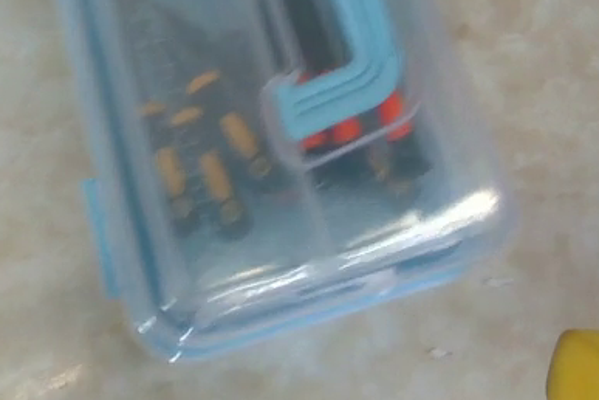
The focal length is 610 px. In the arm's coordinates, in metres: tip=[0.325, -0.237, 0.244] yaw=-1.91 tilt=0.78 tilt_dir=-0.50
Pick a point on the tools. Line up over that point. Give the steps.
Tools: pixel (217, 182)
Spot straight below the gripper: (184, 340)
Offset right in the image ≈ 0.012 m
Offset up in the image ≈ 0.062 m
Image right, in the arm's axes = (cos(yaw), sin(yaw)) = (cos(-1.91), sin(-1.91)) = (-0.333, -0.943)
Image up, in the arm's axes = (-sin(yaw), cos(yaw)) = (0.943, -0.333)
Move = offset right × image right + offset up × image up = 0.012 × (-0.333, -0.943) + 0.062 × (0.943, -0.333) = (0.054, -0.032) m
Target = tip + move = (0.325, -0.237) + (0.054, -0.032) = (0.379, -0.269) m
Distance to move = √(0.054² + (-0.032)²) = 0.063 m
Lined up to begin with (within 0.02 m)? 0.063 ≥ 0.02, so no
